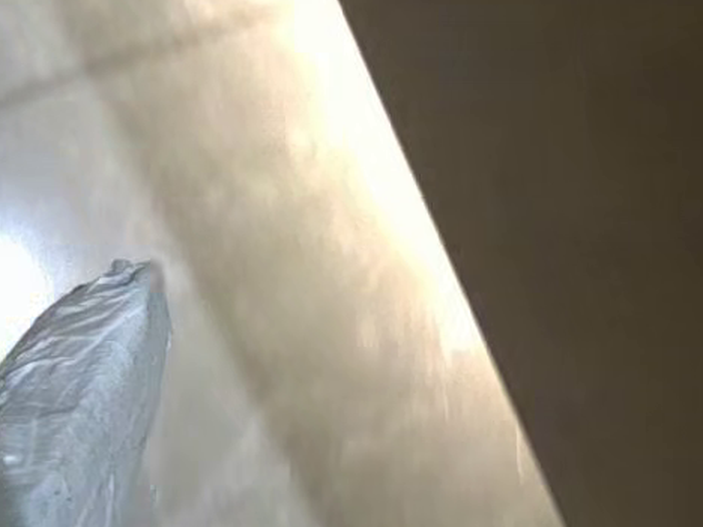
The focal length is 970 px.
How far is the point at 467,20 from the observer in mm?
441

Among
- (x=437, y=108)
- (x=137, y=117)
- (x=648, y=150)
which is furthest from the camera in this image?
(x=137, y=117)

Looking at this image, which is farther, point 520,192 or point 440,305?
point 440,305

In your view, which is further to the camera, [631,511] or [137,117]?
[137,117]

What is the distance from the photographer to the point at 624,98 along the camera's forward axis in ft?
1.272

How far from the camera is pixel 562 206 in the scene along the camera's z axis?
44.4 cm

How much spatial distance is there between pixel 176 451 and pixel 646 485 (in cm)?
33.0

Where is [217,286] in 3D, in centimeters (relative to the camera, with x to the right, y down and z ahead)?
(-9.3, 1.7, 69.4)

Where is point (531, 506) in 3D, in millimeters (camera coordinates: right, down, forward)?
(155, 209, 812)

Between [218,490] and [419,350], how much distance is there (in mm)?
194

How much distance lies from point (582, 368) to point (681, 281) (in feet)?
0.321

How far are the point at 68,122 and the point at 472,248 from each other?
29.5cm

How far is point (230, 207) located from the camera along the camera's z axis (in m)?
0.704

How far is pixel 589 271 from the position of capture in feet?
1.478

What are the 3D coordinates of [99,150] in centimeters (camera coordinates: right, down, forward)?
(-16.3, -7.2, 66.4)

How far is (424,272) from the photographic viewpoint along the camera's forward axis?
77.6cm

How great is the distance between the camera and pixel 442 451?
769 mm

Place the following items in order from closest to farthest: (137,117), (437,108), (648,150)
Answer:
(648,150)
(437,108)
(137,117)

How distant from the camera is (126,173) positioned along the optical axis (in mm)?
672

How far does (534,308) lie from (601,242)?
7.6 centimetres

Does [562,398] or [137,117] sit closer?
[562,398]

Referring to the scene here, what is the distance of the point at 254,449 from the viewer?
0.696 meters

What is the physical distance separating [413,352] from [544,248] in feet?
1.014
